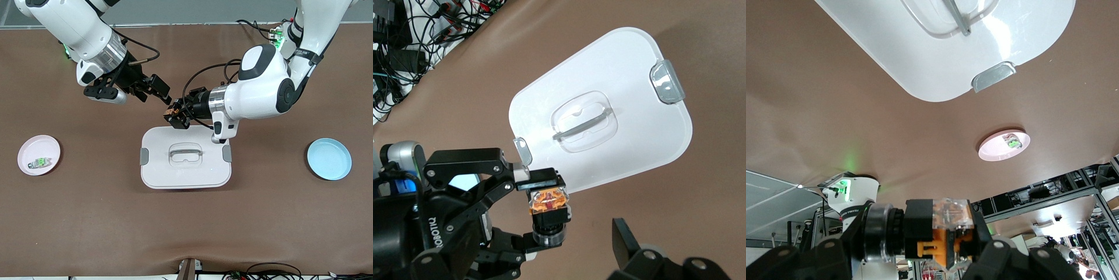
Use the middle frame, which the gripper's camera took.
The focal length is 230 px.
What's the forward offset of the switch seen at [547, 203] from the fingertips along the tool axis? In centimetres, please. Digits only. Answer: 9.3
